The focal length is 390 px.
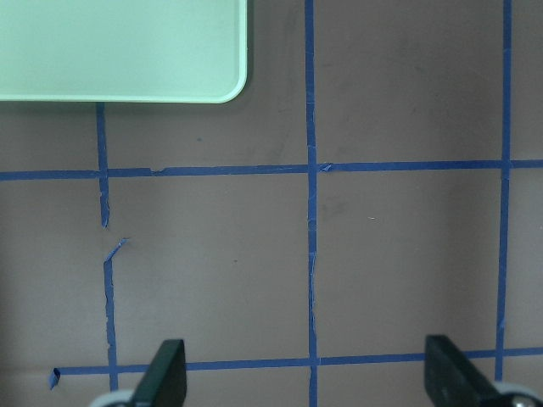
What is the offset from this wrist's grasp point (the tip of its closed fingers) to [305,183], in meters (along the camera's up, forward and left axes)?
(0.084, 0.312, -0.028)

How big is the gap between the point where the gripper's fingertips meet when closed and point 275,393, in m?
0.375

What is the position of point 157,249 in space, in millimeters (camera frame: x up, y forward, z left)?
(-53, 469, 137)

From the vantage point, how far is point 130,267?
46.9cm

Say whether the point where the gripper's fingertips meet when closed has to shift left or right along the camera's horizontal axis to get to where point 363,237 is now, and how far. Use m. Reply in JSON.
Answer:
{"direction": "right", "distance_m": 0.099}

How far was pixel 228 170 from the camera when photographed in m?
0.466

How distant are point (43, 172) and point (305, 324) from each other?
14.09 inches

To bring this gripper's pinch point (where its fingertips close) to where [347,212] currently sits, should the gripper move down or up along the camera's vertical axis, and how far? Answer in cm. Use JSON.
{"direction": "up", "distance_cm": 4.9}

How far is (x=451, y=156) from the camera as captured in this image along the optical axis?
18.82 inches

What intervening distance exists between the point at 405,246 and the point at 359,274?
2.64 inches

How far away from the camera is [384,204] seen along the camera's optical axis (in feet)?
1.571

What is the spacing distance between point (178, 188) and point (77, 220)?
123 mm

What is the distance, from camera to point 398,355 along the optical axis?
495mm

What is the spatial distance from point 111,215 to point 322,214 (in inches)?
9.85

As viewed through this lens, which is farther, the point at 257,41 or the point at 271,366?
the point at 271,366

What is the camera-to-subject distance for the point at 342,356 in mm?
491

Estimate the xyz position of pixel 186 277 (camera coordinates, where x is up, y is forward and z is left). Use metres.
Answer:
(-0.087, 0.473, 0.104)

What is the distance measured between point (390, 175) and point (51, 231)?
408 mm

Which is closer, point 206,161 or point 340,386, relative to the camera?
point 206,161

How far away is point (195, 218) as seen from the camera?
469 mm

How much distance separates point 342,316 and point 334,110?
25.1 centimetres

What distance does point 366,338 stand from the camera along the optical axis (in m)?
0.491

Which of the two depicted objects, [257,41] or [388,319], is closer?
[257,41]

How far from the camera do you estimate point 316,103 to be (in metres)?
0.465

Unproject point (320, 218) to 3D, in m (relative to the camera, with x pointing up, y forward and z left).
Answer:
(-0.016, 0.476, -0.058)
